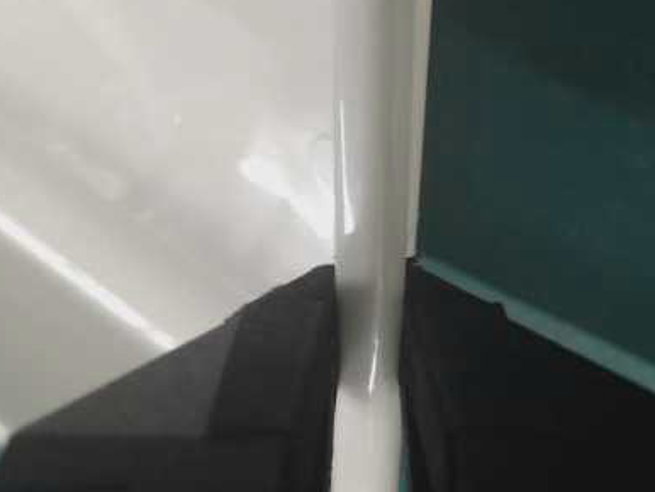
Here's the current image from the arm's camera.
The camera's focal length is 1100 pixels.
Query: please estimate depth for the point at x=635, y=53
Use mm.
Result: 188 mm
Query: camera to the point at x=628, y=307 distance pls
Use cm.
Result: 20.8 cm
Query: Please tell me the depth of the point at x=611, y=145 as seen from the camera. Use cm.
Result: 19.7 cm
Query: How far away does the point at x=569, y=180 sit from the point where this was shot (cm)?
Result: 20.5 cm
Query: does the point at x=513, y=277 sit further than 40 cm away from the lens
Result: no
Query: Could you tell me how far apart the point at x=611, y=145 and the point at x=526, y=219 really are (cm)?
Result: 2.4 cm
